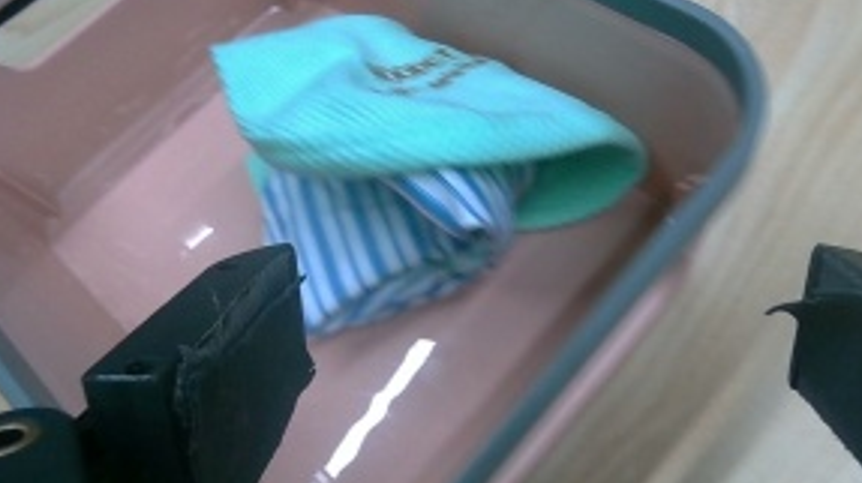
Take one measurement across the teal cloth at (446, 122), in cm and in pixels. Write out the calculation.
Physical size ≈ 13.9 cm
Endpoints: (226, 87), (644, 154)
Apparent size = sqrt((644 - 226)^2 + (154 - 87)^2) = 423 px
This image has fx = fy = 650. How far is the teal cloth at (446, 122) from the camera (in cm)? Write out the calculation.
Depth = focal length * physical size / apparent size = 650 * 13.9 / 423 = 21.4 cm
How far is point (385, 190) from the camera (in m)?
0.230
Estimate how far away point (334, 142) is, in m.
0.190
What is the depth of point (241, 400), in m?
0.082
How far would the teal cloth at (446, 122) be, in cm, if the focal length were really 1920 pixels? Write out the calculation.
Depth = focal length * physical size / apparent size = 1920 * 13.9 / 423 = 63.1 cm
